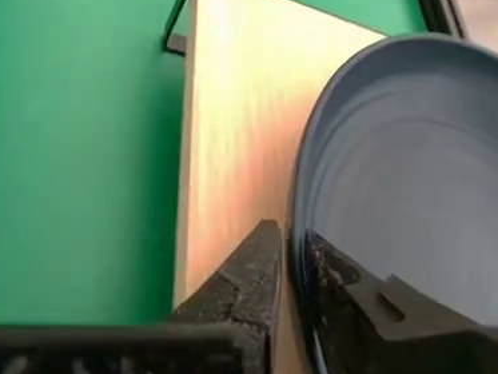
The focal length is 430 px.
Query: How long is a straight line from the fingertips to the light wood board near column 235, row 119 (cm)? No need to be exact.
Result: My estimate: 5 cm.
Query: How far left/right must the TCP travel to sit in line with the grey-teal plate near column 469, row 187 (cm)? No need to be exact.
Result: Maybe 8 cm to the right.
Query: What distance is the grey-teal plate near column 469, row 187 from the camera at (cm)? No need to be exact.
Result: I'd estimate 17 cm.
